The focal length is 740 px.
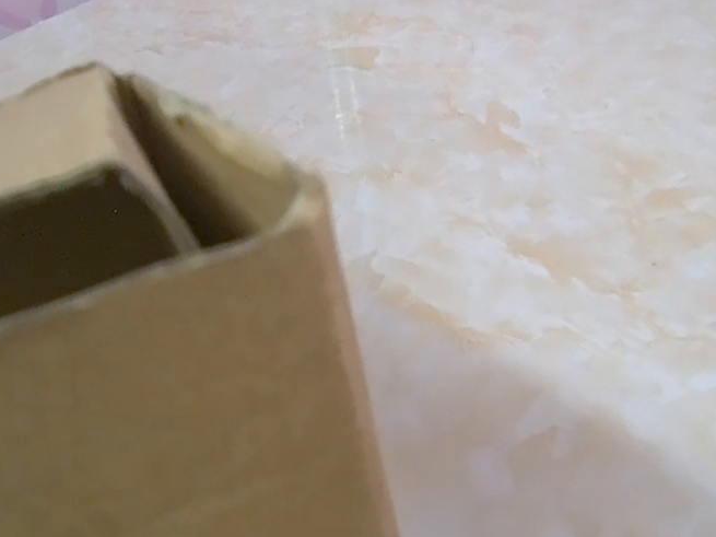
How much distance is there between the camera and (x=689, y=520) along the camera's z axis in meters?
0.204

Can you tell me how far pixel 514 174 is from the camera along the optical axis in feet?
1.119

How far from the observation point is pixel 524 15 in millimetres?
465

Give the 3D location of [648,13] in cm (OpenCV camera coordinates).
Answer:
(16.7, -13.4, 44.1)

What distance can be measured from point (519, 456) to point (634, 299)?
0.081m

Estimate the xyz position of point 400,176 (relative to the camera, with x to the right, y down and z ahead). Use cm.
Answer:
(2.0, -3.9, 35.4)

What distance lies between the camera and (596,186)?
1.072 feet

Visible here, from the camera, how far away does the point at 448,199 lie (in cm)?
33.4

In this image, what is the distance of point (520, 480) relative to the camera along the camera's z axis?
22.0 centimetres

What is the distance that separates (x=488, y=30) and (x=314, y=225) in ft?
1.389

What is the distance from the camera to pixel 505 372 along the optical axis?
25.3 centimetres

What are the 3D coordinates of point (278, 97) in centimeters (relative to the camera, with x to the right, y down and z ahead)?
(-4.6, -8.9, 43.0)

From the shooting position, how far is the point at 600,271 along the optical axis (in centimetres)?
28.5

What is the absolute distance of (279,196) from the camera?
6.6 cm

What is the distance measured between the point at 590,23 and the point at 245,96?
204 mm
